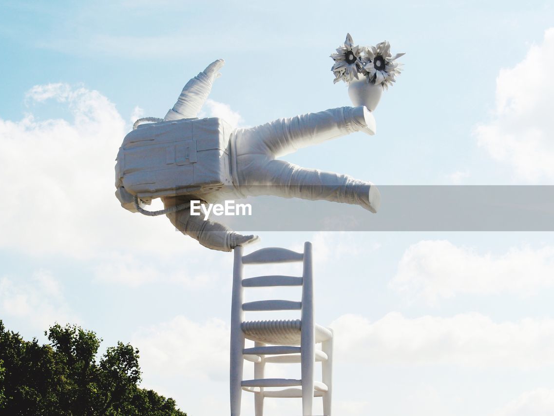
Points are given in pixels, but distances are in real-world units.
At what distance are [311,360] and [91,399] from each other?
16.0 metres

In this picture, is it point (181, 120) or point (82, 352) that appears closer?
point (181, 120)

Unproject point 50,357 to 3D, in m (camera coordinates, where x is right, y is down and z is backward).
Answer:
(-7.05, 4.66, -23.10)

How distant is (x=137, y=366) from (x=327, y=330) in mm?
16089

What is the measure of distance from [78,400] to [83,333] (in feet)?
7.64

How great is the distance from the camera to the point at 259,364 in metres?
10.8

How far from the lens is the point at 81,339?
24.7 meters

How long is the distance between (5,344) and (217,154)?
1530cm

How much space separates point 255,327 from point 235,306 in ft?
1.42

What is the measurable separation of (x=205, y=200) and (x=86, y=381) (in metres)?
15.6

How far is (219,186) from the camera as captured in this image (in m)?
10.1

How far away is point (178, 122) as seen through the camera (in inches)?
410

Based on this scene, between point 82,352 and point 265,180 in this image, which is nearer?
point 265,180

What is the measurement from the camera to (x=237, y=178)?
10.3 meters

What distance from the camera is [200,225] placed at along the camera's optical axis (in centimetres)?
1045

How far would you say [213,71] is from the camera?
38.6 ft

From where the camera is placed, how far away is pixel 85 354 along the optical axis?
24574mm

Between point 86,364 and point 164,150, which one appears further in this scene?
point 86,364

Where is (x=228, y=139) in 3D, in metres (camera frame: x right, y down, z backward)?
(-0.68, -0.95, -10.33)

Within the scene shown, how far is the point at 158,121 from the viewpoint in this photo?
11.0 metres

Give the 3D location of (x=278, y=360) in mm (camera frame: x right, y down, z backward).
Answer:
(27, 2141, -10485)
